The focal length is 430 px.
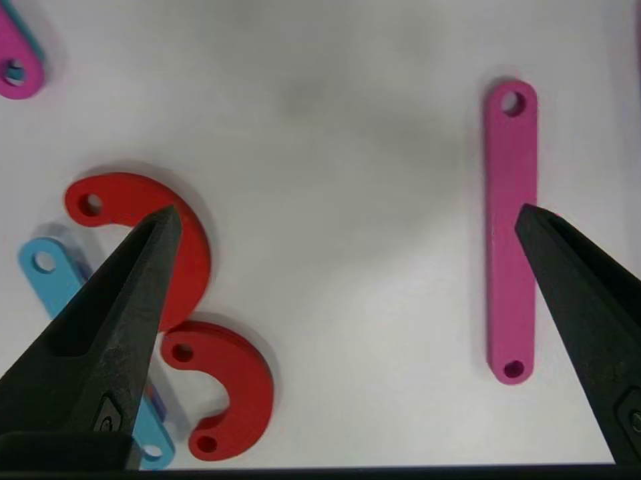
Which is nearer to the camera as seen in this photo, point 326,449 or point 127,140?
point 127,140

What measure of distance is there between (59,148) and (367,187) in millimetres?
125

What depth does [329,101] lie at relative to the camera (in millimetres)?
164

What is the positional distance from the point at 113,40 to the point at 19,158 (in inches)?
2.44

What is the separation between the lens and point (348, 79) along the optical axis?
0.532 feet

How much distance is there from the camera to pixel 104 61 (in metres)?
0.161

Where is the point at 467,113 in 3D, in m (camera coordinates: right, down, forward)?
(0.057, -0.049, 0.165)

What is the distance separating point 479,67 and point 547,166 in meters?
0.048

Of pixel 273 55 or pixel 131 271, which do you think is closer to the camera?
pixel 131 271

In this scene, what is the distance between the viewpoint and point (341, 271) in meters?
0.185

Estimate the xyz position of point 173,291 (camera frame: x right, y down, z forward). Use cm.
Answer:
(-6.2, 2.1, 18.1)

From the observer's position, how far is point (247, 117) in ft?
0.546

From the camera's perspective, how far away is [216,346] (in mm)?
188

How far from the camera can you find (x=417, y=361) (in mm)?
197

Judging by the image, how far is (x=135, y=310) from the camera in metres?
0.089

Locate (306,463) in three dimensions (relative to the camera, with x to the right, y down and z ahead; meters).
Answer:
(-0.007, 0.111, 0.214)

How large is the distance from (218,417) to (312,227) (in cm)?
10.3

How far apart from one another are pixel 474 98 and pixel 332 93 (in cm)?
5.4

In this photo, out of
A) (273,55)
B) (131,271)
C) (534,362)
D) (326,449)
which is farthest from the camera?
(326,449)

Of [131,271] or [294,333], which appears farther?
[294,333]

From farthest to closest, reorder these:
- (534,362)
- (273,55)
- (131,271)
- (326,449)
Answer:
(326,449) → (534,362) → (273,55) → (131,271)

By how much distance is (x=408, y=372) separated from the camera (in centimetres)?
19.9

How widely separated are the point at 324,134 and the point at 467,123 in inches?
2.19
